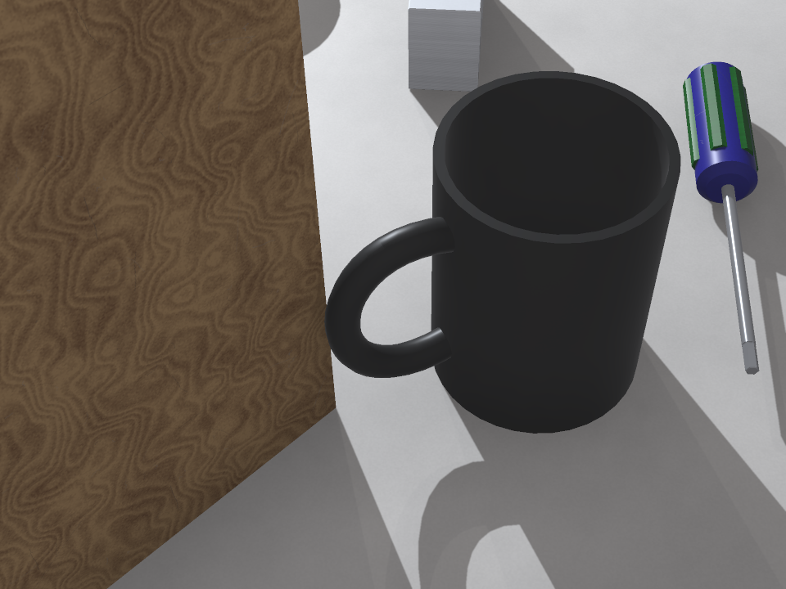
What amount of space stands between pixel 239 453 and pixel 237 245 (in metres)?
0.082

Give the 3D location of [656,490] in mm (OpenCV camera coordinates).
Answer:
(77, 58, 366)

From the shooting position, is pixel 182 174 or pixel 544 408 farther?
pixel 544 408

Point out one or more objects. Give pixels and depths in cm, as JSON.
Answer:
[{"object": "screwdriver", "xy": [725, 167], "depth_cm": 42.3}]

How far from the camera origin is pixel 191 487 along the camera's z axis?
0.351 meters

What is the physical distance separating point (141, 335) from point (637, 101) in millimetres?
151

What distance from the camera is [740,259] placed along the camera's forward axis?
40.5 centimetres

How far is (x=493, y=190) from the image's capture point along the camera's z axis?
15.08 inches

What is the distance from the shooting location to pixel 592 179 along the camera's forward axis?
37.8 cm

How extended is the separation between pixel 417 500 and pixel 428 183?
0.130 m

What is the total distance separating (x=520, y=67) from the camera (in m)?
0.488

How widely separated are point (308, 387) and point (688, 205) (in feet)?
0.521

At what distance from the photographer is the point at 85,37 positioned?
9.11 inches

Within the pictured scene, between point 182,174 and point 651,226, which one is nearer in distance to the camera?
point 182,174

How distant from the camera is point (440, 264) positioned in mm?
351

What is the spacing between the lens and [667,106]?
0.472m

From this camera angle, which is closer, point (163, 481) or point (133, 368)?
point (133, 368)

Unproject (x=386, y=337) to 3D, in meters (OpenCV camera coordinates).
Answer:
(-0.002, 0.014, 0.404)
